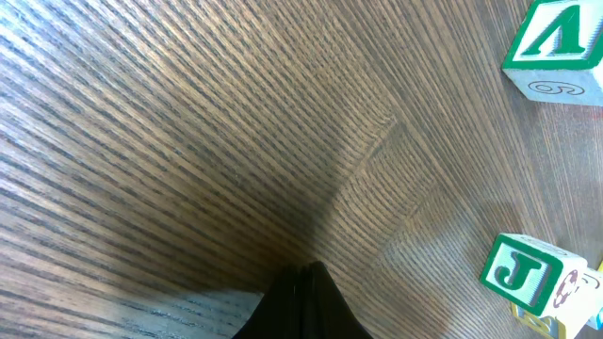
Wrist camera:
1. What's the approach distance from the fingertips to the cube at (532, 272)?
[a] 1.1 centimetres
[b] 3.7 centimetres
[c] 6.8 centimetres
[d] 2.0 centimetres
b
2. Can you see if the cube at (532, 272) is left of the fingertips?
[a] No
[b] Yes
a
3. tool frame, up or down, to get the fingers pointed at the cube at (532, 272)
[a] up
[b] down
b
